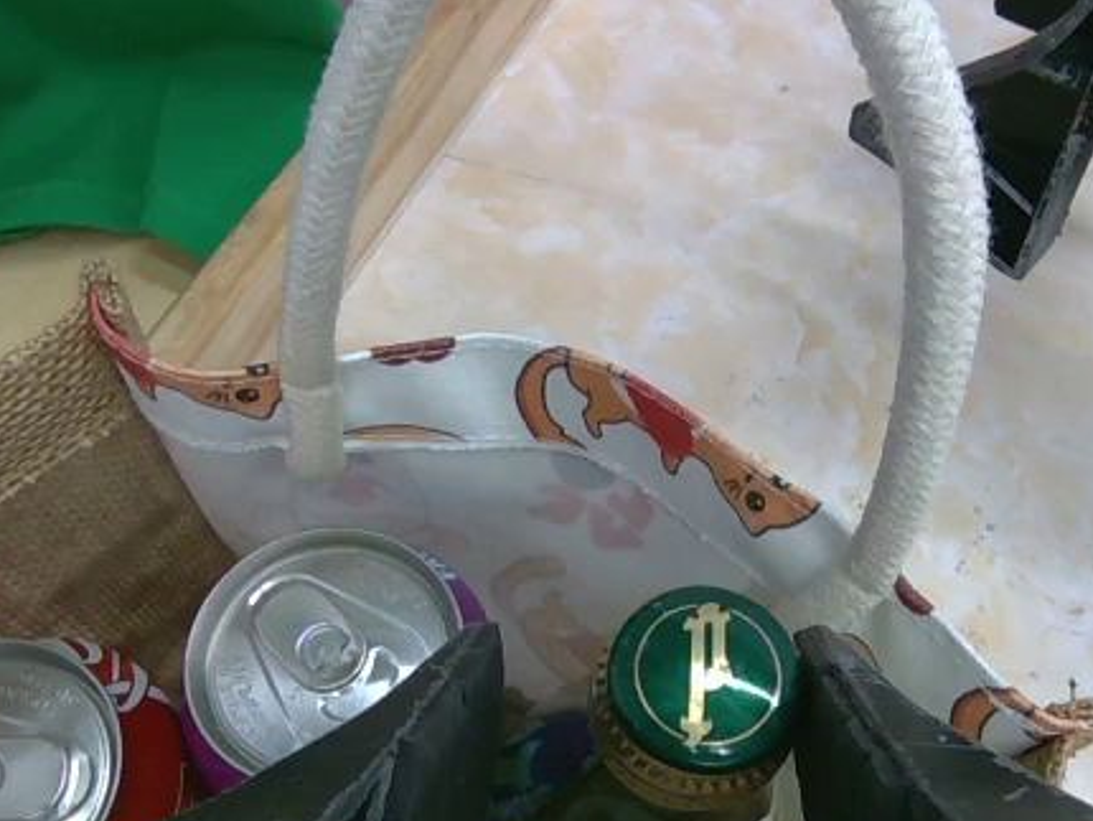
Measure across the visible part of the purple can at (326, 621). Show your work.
Real size ≈ 5.5 cm
Edges: (186, 702), (436, 559)
Size in pixels = √((436 − 186)² + (702 − 559)²) = 288 px
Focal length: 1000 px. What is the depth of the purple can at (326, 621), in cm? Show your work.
Depth = focal length × real size ÷ size in pixels = 1000 × 5.5 ÷ 288 = 19.1 cm
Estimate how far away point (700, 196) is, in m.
0.404
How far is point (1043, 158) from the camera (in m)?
0.274
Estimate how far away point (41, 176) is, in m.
0.347
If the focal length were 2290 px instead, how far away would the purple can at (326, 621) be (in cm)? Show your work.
Depth = focal length × real size ÷ size in pixels = 2290 × 5.5 ÷ 288 = 43.7 cm
